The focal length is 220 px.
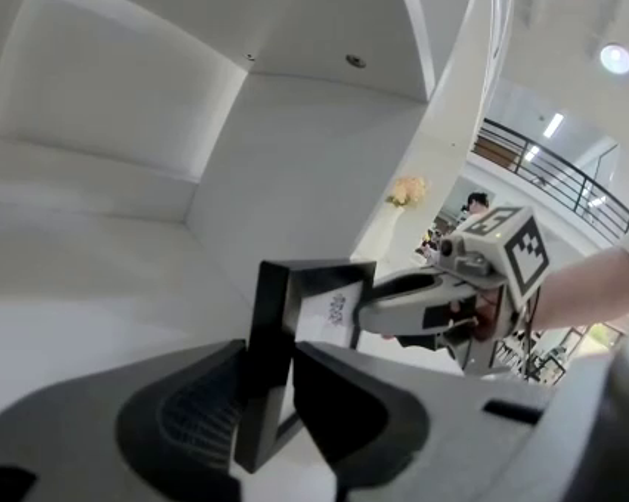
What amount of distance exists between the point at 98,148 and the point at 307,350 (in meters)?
0.290

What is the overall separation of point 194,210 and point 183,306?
6.22 inches

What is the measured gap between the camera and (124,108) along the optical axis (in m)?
0.162

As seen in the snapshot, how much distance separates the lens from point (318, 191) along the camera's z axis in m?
0.186

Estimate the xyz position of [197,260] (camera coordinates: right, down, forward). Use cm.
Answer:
(-13.6, 1.3, 23.7)

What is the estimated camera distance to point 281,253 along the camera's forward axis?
0.207m

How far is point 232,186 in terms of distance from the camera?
238mm

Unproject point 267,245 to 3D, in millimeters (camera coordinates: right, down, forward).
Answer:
(-45, -5, 215)

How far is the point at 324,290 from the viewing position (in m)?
0.125

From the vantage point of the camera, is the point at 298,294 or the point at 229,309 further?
the point at 229,309

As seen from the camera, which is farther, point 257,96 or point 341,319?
point 257,96

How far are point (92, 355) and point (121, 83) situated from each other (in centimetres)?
26.1

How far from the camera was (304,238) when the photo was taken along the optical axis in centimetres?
19.4

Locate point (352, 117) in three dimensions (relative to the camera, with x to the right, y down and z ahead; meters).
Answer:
(0.034, -0.110, 0.167)

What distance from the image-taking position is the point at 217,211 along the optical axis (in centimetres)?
25.1

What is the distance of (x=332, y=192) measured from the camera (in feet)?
0.590

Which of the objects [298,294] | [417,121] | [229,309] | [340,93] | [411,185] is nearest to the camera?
[298,294]

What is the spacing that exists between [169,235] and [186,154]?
116 millimetres

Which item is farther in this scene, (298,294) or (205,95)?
(205,95)

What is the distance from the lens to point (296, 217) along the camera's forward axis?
0.649 ft

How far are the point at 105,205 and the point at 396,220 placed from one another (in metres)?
0.826

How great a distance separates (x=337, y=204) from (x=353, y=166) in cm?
3.3

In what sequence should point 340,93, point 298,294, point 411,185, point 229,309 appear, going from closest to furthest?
point 298,294 < point 340,93 < point 229,309 < point 411,185
